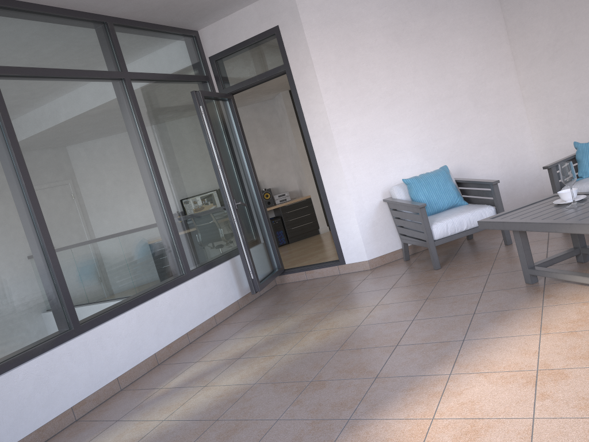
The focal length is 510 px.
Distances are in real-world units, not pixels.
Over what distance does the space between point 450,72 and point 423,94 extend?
1.34ft

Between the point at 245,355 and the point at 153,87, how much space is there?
8.63ft

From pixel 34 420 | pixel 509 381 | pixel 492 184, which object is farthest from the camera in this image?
pixel 492 184

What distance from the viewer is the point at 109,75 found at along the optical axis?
4.28 meters

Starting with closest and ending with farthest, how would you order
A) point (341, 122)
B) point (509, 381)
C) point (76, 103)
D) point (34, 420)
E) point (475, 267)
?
point (509, 381) → point (34, 420) → point (76, 103) → point (475, 267) → point (341, 122)

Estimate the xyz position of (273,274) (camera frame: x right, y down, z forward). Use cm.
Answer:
(-22, 57, 536)

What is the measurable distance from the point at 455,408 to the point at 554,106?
13.7ft

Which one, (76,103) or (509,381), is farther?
(76,103)

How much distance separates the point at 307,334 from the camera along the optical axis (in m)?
3.75

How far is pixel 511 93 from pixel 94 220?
14.8 feet

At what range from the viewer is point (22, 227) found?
338 centimetres

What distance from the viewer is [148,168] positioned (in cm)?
449

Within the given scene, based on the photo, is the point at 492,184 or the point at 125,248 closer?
the point at 125,248

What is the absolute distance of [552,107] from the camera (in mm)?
5321

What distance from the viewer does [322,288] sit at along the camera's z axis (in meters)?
5.01

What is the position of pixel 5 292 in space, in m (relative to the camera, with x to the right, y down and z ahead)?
(-1.82, 0.45, 3.20)

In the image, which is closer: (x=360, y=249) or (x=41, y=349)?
(x=41, y=349)

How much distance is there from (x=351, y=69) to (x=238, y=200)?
172 centimetres

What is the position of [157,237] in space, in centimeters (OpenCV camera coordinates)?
(-119, 15, 441)

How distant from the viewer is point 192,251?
4.76 m

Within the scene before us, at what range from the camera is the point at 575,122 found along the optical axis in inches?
201

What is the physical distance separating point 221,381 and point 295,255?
4705 mm

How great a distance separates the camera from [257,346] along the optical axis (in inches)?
150
